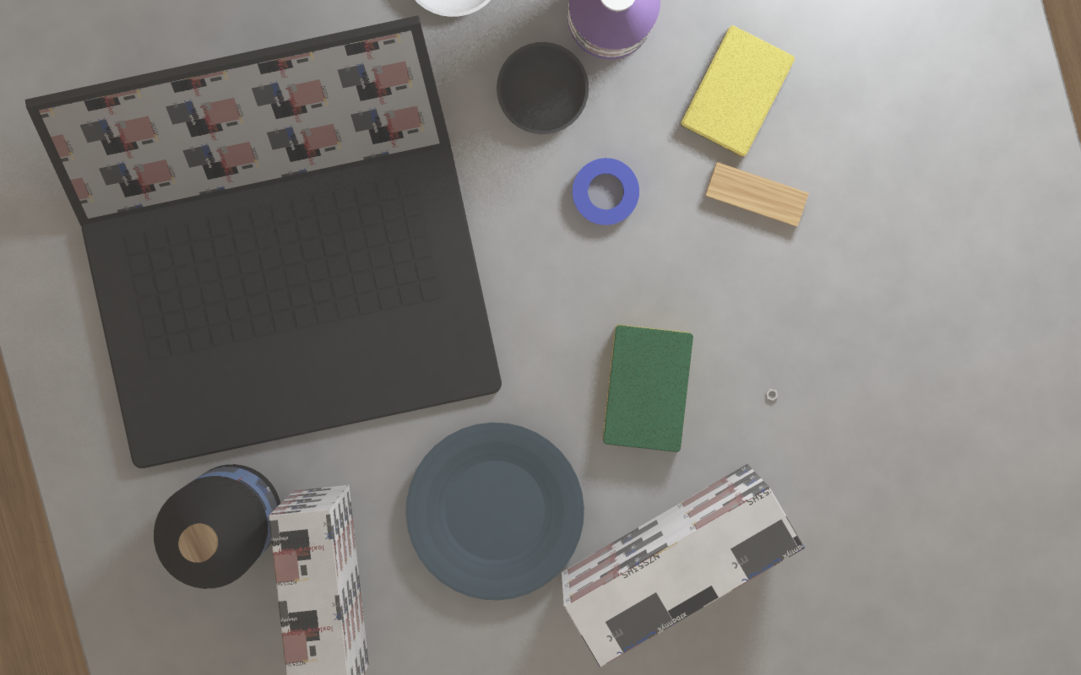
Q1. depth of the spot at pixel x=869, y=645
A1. 9.9 feet

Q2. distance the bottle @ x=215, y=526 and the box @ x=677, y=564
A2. 1.2 feet

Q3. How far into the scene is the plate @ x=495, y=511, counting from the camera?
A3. 9.9 feet

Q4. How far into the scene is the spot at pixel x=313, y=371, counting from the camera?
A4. 9.9 feet

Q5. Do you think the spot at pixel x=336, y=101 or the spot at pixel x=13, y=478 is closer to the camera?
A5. the spot at pixel x=336, y=101

